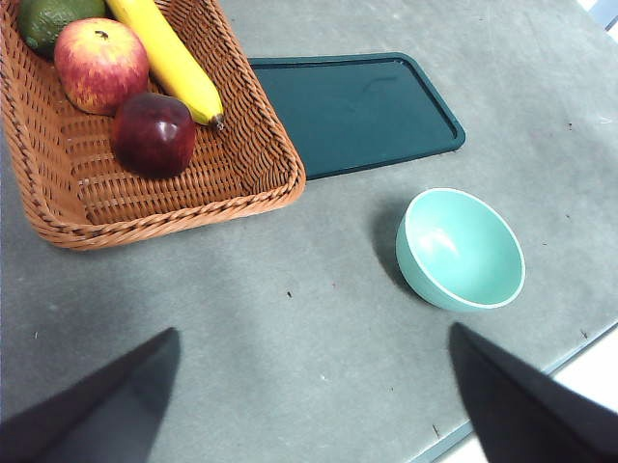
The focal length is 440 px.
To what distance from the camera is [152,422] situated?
0.347 ft

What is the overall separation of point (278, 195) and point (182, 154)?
0.084 meters

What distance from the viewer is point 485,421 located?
0.101 metres

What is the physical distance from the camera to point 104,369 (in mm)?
96

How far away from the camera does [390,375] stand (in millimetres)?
362

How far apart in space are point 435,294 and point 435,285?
1.3 cm

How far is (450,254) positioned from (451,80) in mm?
294

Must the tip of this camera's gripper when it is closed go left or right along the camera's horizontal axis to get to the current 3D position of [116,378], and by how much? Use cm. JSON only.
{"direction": "left", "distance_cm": 4.3}

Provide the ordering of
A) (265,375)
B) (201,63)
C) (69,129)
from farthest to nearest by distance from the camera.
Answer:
(201,63), (69,129), (265,375)

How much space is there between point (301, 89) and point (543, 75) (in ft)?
1.512

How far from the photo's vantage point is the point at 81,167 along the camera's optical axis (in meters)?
0.349

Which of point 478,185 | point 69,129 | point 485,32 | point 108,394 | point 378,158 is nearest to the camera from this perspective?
point 108,394

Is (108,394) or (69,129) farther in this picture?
(69,129)

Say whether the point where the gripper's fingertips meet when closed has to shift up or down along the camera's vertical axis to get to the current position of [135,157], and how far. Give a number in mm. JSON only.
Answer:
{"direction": "up", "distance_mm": 87}

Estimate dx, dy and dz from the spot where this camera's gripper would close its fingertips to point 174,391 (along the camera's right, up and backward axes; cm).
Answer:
(-9.8, -7.9, -17.8)

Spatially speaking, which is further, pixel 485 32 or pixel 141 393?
pixel 485 32

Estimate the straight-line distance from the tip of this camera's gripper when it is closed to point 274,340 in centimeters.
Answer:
22.9

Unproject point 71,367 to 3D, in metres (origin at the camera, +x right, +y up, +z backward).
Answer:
(-0.159, -0.089, -0.287)

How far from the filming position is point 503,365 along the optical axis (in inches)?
3.75

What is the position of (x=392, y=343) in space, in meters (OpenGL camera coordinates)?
(0.065, -0.096, -0.378)

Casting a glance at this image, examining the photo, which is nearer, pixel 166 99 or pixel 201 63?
pixel 166 99

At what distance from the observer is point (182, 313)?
0.329 m

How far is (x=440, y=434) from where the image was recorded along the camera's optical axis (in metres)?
0.351

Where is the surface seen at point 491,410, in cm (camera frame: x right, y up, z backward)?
(3.9, -3.9, -9.7)

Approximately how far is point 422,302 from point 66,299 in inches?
11.56

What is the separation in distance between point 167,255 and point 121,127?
102mm

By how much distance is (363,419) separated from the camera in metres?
0.336
